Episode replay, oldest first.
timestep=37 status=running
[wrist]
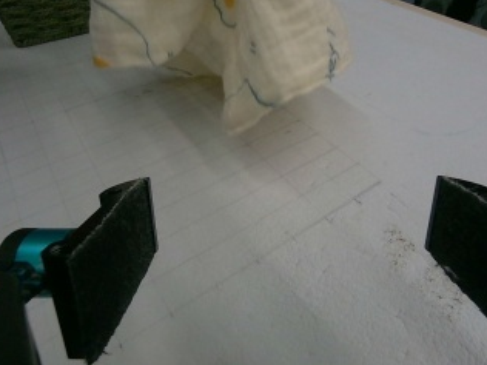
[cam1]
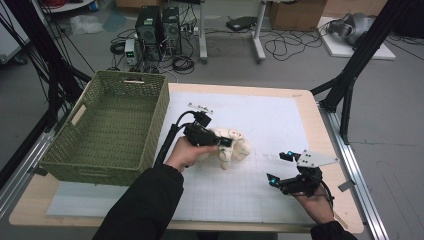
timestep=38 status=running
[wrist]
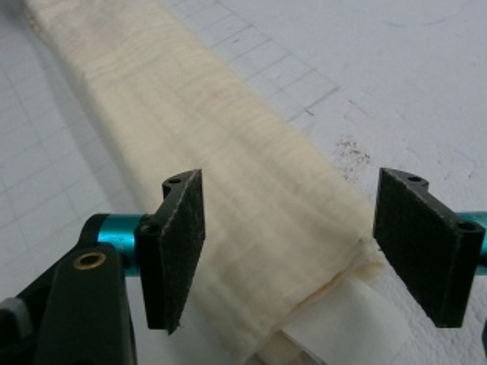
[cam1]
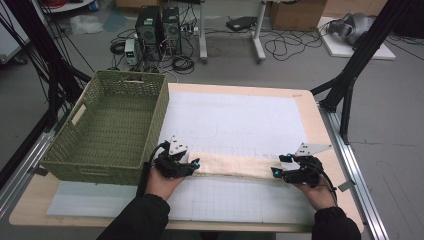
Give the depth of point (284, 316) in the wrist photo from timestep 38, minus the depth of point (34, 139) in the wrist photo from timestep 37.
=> -6.0 inches
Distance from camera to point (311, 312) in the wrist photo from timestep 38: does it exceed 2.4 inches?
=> yes
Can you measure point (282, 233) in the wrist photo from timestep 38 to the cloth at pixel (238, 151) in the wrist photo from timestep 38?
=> 1.9 inches
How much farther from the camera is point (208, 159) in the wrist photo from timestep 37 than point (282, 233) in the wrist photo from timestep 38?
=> 4.4 inches
